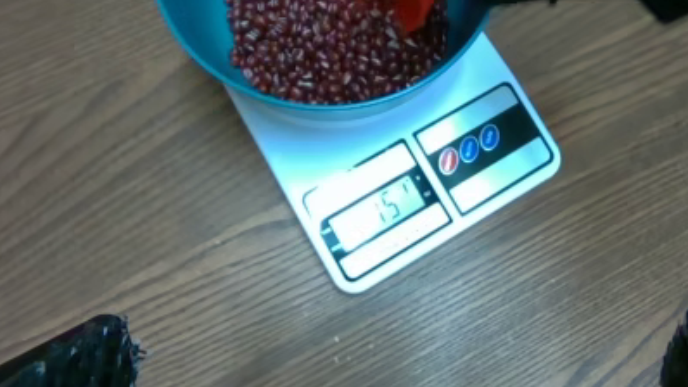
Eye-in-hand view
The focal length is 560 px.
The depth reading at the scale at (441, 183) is 32.0 centimetres.
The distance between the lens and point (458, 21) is 29.8 centimetres.
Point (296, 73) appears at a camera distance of 29.7 centimetres.
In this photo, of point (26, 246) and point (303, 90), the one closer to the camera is point (303, 90).
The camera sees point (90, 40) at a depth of 36.9 centimetres.
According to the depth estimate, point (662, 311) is 31.4 centimetres from the camera.
